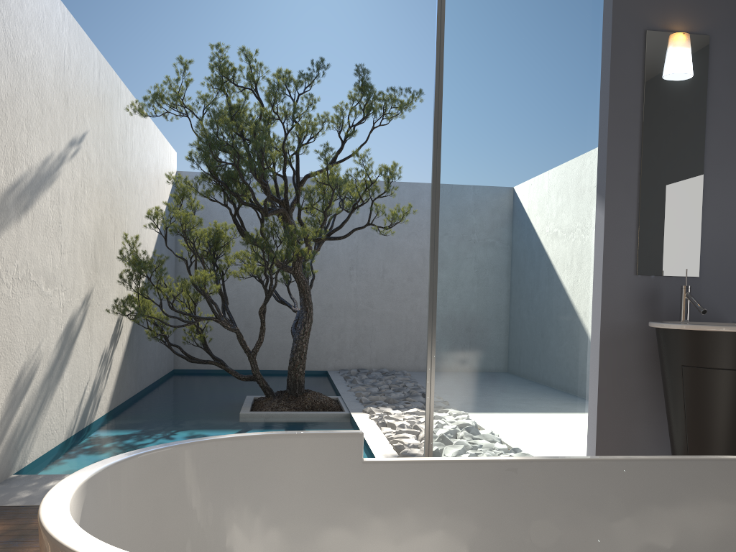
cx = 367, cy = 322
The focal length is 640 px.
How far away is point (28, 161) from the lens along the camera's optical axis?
377 centimetres

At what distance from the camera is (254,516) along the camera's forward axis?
155 cm

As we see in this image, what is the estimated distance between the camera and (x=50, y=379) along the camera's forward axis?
4.20m

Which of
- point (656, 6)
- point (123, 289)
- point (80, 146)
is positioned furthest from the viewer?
point (123, 289)

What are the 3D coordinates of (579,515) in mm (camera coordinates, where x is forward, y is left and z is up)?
(1687, -562, -514)

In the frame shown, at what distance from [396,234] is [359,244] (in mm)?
553

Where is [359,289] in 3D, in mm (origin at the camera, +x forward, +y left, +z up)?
(9182, 130, 474)

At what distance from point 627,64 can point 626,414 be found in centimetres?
183

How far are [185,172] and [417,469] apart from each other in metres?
8.03

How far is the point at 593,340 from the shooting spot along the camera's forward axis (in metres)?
3.42

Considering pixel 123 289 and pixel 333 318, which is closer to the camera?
pixel 123 289

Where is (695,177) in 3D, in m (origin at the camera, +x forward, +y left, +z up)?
(3.37, -1.73, 0.77)

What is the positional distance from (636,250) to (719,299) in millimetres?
548

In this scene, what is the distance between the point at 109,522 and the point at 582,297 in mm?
2809

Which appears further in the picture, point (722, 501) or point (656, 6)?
point (656, 6)

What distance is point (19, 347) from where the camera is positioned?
12.1 ft

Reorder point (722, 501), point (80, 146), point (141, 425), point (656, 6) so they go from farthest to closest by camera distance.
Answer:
point (141, 425)
point (80, 146)
point (656, 6)
point (722, 501)

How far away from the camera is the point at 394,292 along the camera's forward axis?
925 centimetres

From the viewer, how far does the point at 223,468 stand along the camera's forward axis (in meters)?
1.52

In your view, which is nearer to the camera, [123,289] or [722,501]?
[722,501]

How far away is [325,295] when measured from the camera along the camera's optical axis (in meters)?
9.12

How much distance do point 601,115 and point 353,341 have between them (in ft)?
20.2

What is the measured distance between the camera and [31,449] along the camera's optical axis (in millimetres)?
3902
